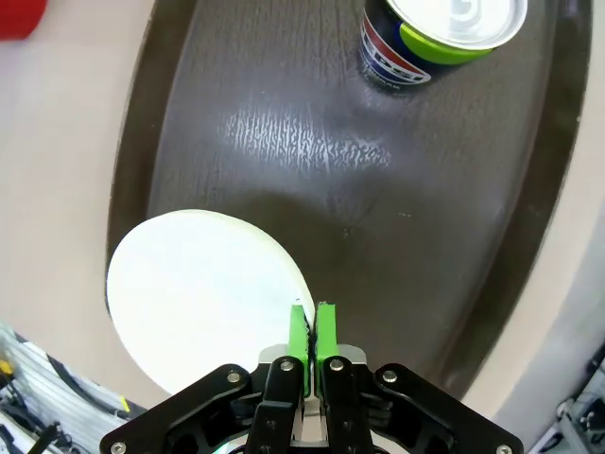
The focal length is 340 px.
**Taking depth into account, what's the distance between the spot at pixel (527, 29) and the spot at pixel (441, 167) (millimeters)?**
I'd say 125 mm.

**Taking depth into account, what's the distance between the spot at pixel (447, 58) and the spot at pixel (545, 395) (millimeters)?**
I'd say 1855 mm.

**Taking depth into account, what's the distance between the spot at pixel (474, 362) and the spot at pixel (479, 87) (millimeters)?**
I'd say 193 mm.

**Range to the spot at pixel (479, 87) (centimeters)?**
Approximately 18.9 cm.

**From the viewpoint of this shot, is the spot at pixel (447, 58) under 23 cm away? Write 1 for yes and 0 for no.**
1

